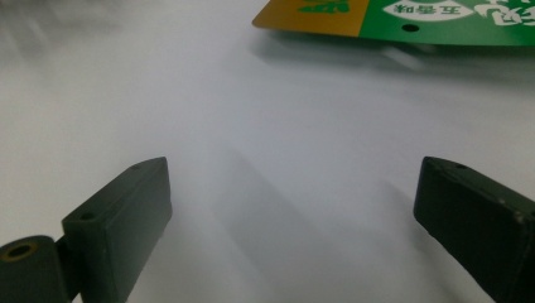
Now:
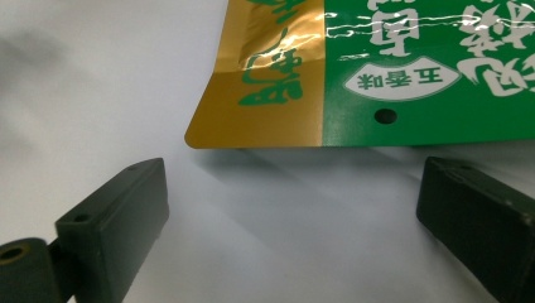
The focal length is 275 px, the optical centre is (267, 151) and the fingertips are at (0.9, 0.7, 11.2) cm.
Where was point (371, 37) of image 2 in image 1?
out of view
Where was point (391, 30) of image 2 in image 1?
out of view
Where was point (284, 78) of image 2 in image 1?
[336, 1]
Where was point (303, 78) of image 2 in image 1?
[351, 2]
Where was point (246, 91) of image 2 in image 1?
[304, 4]
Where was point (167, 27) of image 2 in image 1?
out of view
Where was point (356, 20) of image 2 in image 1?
out of view
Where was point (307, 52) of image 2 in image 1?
out of view
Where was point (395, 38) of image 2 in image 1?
out of view
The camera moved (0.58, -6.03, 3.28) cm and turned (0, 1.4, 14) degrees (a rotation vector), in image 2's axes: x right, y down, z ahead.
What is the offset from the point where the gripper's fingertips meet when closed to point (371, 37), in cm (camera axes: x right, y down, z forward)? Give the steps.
In image 1: out of view, so can't triangulate
Depth ≈ 12.2 cm
Right of the camera = (x − centre x) × depth ÷ focal length = (371 − 267) × 12.2 ÷ 275 = 4.6 cm
Down from the camera = (y − centre y) × depth ÷ focal length = (37 − 151) × 12.2 ÷ 275 = -5.1 cm
Offset = (right, down, depth) − fingertips = (4.6, -5.1, 12.2) − (0.9, 0.7, 11.2) = (3.7, -5.8, 1.0) cm
If I closed now, would that point be between the fingertips? no
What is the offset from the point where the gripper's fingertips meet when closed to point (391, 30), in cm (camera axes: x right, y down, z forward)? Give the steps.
In image 1: out of view, so can't triangulate
Depth ≈ 11.9 cm
Right of the camera = (x − centre x) × depth ÷ focal length = (391 − 267) × 11.9 ÷ 275 = 5.4 cm
Down from the camera = (y − centre y) × depth ÷ focal length = (30 − 151) × 11.9 ÷ 275 = -5.2 cm
Offset = (right, down, depth) − fingertips = (5.4, -5.2, 11.9) − (0.9, 0.7, 11.2) = (4.5, -5.9, 0.7) cm
If I closed now, would that point be between the fingertips? no
